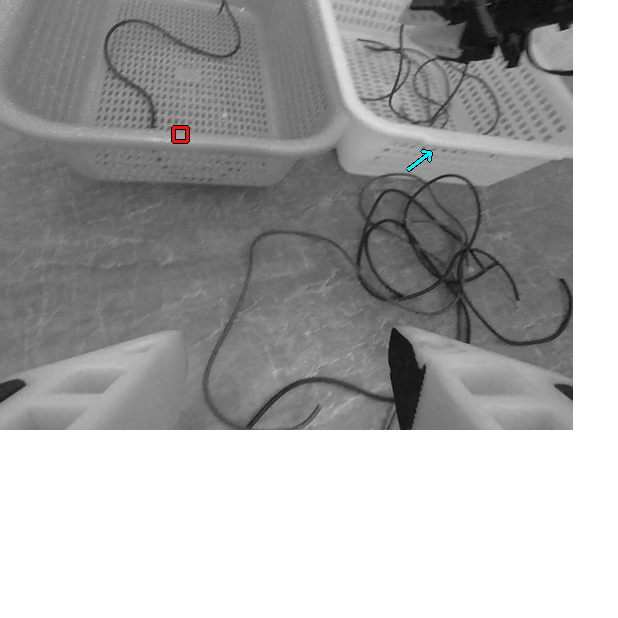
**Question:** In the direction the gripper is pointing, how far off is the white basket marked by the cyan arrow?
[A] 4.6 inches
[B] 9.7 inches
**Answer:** B

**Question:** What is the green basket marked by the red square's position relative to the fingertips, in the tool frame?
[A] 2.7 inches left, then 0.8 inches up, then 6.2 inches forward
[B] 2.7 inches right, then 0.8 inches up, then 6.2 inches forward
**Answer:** A

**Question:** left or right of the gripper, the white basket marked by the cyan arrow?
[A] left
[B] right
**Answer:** B

